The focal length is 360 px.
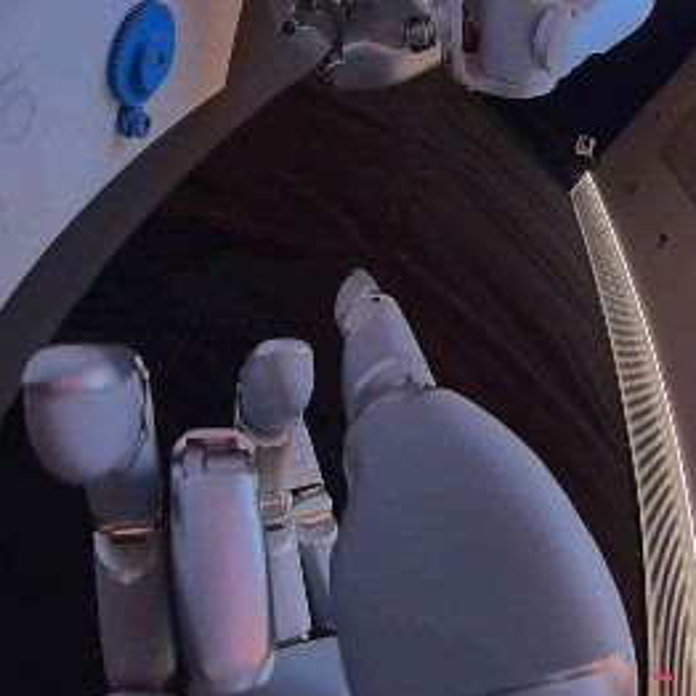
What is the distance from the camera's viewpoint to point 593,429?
46.11 inches

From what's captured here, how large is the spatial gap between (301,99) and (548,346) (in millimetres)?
1177

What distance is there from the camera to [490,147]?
191.8 centimetres

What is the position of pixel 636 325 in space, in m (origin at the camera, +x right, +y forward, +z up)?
(1.500, 1.516, 0.156)

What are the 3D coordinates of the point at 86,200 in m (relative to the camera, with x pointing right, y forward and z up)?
(-0.196, 0.227, 0.096)

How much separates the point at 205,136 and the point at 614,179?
296.7 cm

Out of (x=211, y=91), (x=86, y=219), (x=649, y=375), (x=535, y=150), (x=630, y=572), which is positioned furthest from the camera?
(x=535, y=150)

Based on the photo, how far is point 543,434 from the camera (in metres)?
1.008

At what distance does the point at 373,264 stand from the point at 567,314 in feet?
3.458

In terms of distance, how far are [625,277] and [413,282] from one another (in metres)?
1.602

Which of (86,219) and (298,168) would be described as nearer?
(86,219)

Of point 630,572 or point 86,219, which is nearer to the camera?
point 86,219

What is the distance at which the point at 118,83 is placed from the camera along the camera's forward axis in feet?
0.632

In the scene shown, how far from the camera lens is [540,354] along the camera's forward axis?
47.01 inches

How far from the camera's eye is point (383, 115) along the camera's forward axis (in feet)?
4.707

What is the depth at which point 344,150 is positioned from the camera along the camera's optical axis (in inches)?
46.00

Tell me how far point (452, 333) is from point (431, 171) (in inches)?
26.51

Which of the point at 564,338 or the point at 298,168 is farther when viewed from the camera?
the point at 564,338

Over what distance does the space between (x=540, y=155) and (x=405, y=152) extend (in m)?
1.900

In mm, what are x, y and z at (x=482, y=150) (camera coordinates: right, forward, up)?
(722, 1827, 903)

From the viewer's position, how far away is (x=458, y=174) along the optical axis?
1.514 m

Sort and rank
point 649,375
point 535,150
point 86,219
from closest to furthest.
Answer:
point 86,219
point 649,375
point 535,150

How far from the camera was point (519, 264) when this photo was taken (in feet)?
4.640
